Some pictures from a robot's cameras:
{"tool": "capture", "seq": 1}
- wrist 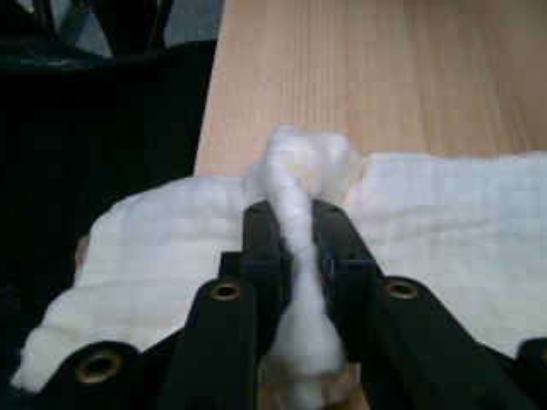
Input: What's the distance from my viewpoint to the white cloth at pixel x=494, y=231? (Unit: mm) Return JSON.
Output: {"answer_mm": 92}
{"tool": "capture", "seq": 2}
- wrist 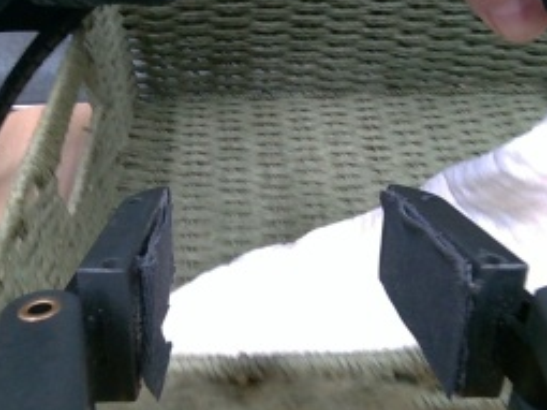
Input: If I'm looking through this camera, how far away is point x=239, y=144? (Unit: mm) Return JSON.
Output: {"answer_mm": 338}
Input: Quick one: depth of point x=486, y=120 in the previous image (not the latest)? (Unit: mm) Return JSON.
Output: {"answer_mm": 131}
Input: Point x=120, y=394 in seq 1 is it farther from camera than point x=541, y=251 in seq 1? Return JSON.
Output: {"answer": false}
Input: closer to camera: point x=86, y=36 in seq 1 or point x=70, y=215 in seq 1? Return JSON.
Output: {"answer": "point x=70, y=215 in seq 1"}
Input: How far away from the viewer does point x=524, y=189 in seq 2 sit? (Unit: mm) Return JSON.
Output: {"answer_mm": 161}
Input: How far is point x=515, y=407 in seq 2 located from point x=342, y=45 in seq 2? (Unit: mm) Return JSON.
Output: {"answer_mm": 309}
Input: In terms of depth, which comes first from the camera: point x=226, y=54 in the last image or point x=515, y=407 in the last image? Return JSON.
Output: {"answer": "point x=515, y=407 in the last image"}
